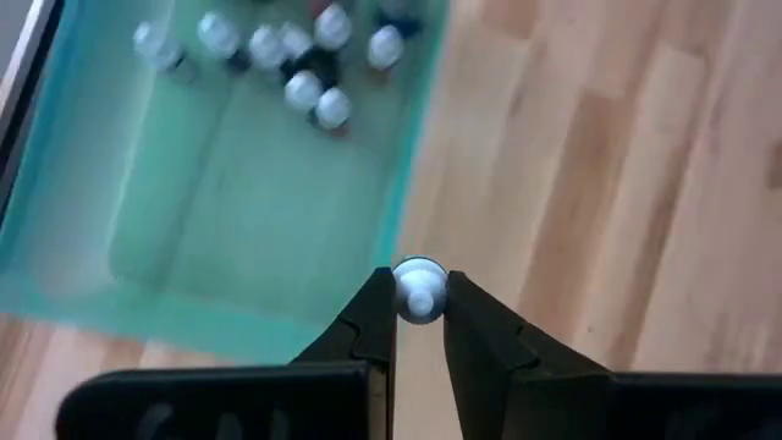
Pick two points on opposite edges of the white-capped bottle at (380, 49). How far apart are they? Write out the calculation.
Physical size ≈ 2.0 cm
Opposite edges: (369, 42), (398, 61)
Size in the image = √((398 - 369)² + (61 - 42)²) = 35 px
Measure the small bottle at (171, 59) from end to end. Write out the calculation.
Physical size ≈ 4.6 cm
Opposite edges: (137, 29), (194, 79)
Size in the image = √((194 - 137)² + (79 - 29)²) = 76 px
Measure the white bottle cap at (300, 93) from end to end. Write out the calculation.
Physical size ≈ 2.2 cm
Opposite edges: (290, 105), (316, 78)
Size in the image = √((316 - 290)² + (105 - 78)²) = 37 px
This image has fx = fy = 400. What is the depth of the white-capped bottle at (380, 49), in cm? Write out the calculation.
Depth = focal length × physical size / size in the image = 400 × 2.0 / 35 = 22.9 cm
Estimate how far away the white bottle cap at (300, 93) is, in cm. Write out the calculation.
Depth = focal length × physical size / size in the image = 400 × 2.2 / 37 = 23.8 cm
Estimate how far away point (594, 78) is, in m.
0.272
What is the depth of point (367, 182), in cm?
26.1
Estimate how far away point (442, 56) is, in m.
0.268
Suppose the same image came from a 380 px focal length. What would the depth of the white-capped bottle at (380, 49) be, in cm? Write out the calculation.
Depth = focal length × physical size / size in the image = 380 × 2.0 / 35 = 21.7 cm
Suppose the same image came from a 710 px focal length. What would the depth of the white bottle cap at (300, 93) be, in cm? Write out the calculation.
Depth = focal length × physical size / size in the image = 710 × 2.2 / 37 = 42.2 cm
